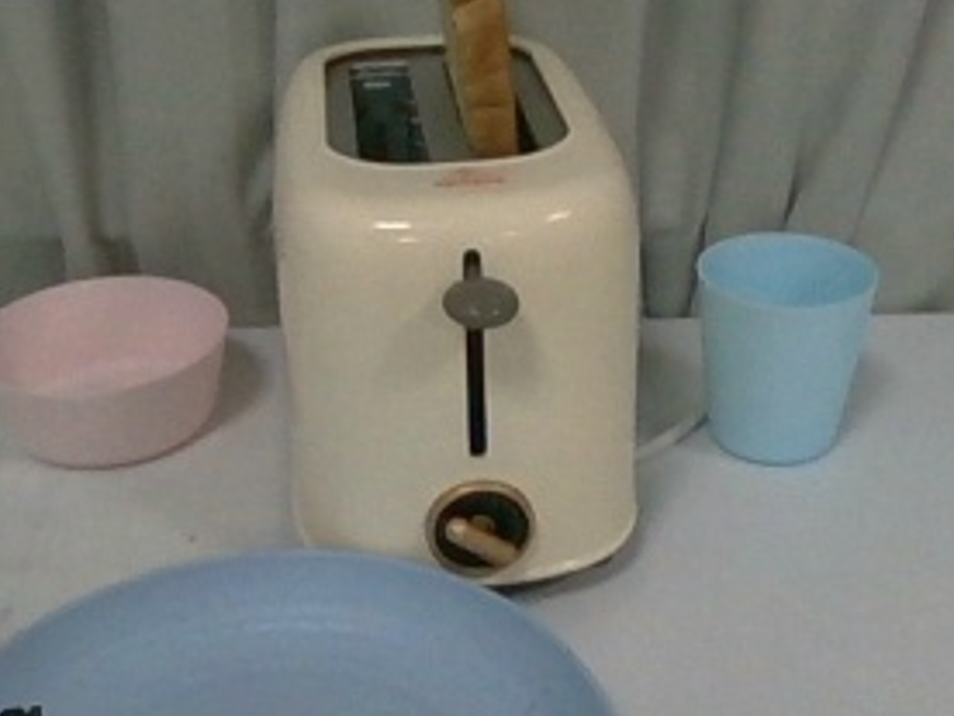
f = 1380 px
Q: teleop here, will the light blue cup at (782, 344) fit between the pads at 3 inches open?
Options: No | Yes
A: Yes
